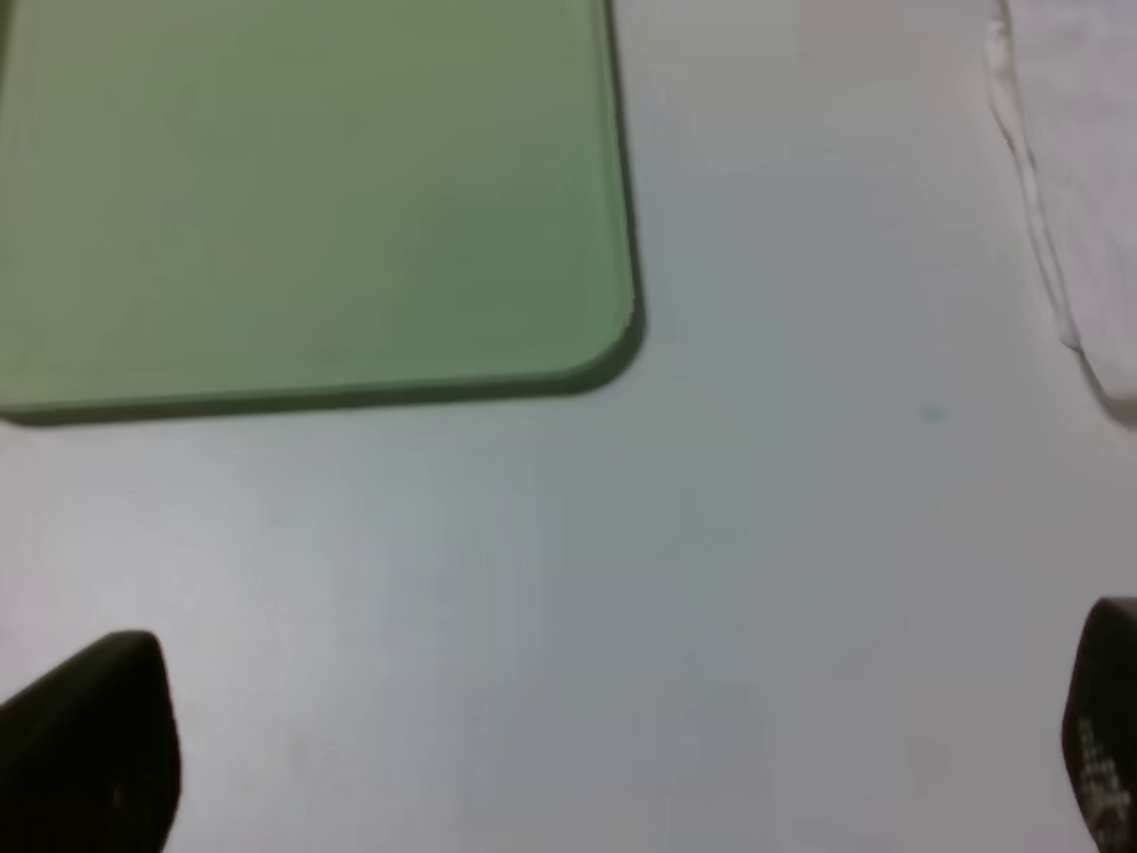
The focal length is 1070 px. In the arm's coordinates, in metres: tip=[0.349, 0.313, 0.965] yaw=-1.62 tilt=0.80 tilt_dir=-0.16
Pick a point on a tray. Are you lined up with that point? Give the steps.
Tray: pixel (318, 198)
Where the gripper would land if it went straight down: (500, 814)
Error right in the picture: about -0.077 m
Error up in the picture: about 0.231 m
Picture right, in the arm's axes = (cos(yaw), sin(yaw)) = (cos(-1.62), sin(-1.62)) = (-0.049, -0.999)
Picture up, in the arm's axes = (-sin(yaw), cos(yaw)) = (0.999, -0.049)
Move = error right * picture right + error up * picture up = -0.077 * (-0.049, -0.999) + 0.231 * (0.999, -0.049) = (0.235, 0.066) m
Goal = tip + move = (0.349, 0.313) + (0.235, 0.066) = (0.584, 0.379) m
Length of the move = sqrt(0.235^2 + 0.066^2) = 0.244 m
Lined up (within 0.02 m)? 0.244 >= 0.02, so no
